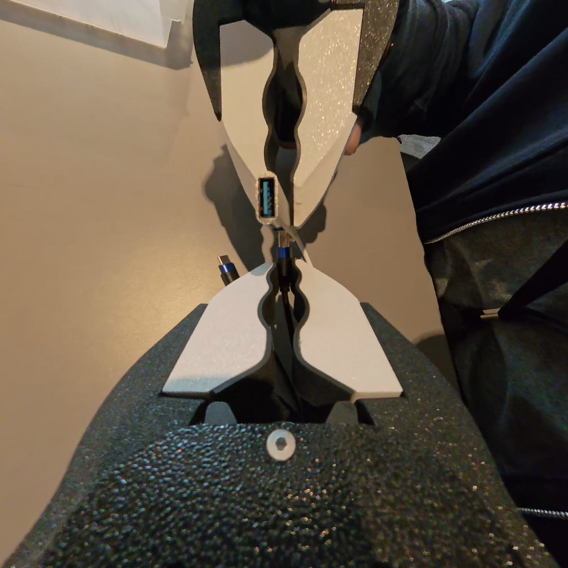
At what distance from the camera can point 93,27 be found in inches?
8.31

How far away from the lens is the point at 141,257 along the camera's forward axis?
0.164 meters

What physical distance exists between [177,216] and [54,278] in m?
0.084

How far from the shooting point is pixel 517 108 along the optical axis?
175 mm

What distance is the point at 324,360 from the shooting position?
7.1 cm

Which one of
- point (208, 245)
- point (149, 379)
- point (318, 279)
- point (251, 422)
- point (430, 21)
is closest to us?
point (149, 379)

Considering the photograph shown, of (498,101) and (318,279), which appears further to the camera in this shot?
(498,101)

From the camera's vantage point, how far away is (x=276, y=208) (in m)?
0.097

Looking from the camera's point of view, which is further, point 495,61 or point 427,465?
point 495,61

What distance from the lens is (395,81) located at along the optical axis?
219 millimetres

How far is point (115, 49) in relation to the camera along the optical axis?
0.692 feet

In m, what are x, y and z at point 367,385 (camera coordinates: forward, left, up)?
(0.064, -0.022, -0.027)

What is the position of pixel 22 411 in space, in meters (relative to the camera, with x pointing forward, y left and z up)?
(0.123, 0.136, -0.066)

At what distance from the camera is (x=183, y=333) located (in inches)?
3.15

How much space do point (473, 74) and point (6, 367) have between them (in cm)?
42.2

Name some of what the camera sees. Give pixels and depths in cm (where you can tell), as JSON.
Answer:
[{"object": "darker grey sheet", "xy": [369, 245], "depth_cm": 22.3}, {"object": "silver hub", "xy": [266, 198], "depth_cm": 9.9}, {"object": "blue ring", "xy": [227, 268]}, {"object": "beige table", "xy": [92, 215], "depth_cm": 16.3}, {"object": "black USB cable", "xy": [284, 285]}]

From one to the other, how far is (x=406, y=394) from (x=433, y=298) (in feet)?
0.648

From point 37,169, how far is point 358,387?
23.6 centimetres
